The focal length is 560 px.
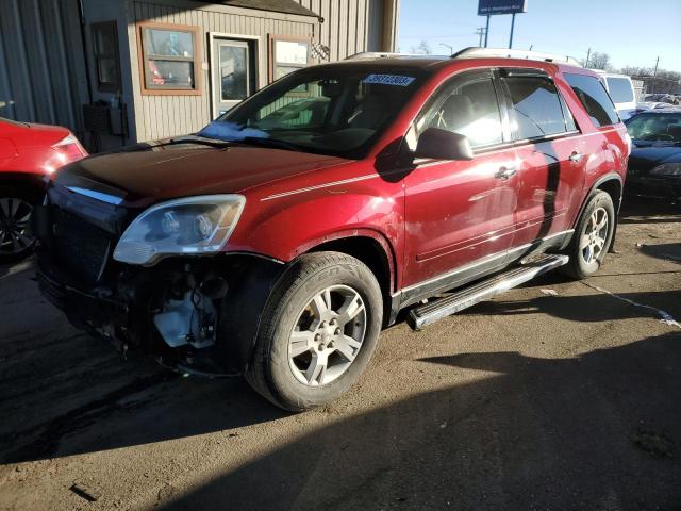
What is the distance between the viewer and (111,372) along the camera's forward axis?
11.3 feet

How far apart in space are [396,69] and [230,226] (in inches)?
72.3

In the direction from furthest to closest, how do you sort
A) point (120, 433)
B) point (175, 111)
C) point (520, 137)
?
point (175, 111)
point (520, 137)
point (120, 433)

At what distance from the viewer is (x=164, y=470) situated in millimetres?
2627

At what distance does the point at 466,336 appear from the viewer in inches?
162

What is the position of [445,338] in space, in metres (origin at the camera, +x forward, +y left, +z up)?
(4.10, -0.76, -0.60)

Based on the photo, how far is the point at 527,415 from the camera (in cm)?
313

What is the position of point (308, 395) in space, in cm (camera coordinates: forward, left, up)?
(302, 17, -75)

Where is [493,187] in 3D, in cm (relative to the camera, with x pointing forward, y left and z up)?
(378, -103, 45)

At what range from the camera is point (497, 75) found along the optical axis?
13.2 feet

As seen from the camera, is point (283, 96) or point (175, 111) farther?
point (175, 111)

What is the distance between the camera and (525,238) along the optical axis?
4.31m

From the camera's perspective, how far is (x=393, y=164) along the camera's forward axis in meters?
3.21

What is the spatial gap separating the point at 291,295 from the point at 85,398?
4.60ft

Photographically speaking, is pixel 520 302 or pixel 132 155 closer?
pixel 132 155

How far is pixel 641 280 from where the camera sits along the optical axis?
5512 mm

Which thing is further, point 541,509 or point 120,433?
point 120,433

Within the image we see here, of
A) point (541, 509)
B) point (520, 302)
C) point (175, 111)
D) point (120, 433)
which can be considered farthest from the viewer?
point (175, 111)

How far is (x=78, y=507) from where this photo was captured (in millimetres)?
2385

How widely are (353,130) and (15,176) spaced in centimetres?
358

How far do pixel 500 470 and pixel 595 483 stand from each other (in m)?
0.43

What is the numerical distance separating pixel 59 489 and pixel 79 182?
5.10ft

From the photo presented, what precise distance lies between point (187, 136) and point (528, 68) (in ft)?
8.71
